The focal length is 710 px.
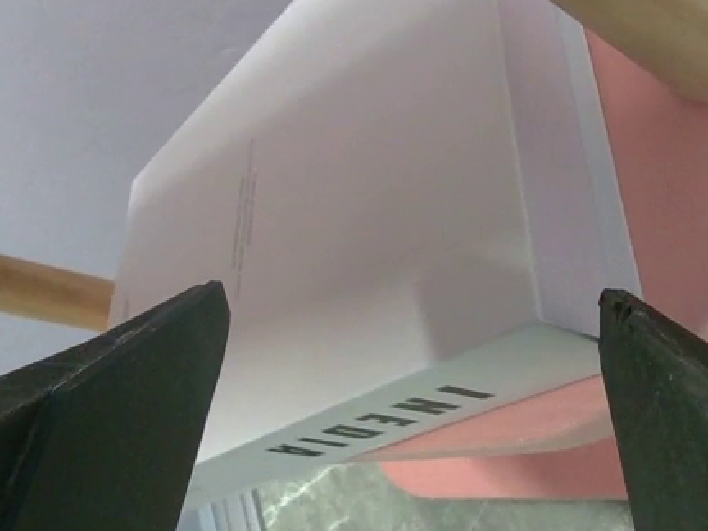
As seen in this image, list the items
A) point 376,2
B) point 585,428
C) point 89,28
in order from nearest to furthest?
point 585,428, point 376,2, point 89,28

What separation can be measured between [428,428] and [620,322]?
0.099 m

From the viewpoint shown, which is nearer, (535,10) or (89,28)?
(535,10)

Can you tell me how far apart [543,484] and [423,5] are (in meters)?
0.275

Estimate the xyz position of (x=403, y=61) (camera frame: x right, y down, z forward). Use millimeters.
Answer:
(15, -60, 206)

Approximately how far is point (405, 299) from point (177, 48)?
42.9 centimetres

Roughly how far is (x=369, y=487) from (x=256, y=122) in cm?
35.0

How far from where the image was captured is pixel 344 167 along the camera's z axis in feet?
0.715

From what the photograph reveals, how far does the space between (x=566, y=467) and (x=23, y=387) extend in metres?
0.327

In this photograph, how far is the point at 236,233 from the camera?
27.0cm

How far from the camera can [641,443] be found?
0.374 feet

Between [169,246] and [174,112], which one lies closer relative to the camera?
[169,246]

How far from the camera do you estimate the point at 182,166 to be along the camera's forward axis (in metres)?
0.340

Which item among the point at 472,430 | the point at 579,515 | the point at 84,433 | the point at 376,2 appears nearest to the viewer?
the point at 84,433

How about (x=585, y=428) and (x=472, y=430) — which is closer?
(x=585, y=428)

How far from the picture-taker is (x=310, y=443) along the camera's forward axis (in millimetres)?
227

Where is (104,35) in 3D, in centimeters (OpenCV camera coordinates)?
(-17.9, -16.7, 52.4)

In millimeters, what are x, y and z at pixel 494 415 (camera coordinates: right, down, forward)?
(39, 41, 198)

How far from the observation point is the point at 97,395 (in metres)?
0.100

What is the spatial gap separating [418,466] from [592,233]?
33.3 cm

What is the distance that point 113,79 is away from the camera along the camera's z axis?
54.6cm

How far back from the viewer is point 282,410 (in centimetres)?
21.3

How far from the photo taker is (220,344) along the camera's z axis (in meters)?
0.154
